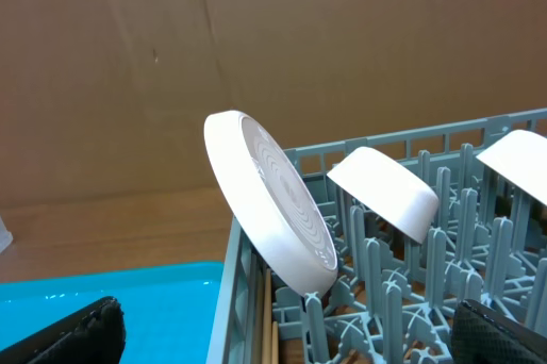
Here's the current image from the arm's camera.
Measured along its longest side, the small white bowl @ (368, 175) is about 10 centimeters.
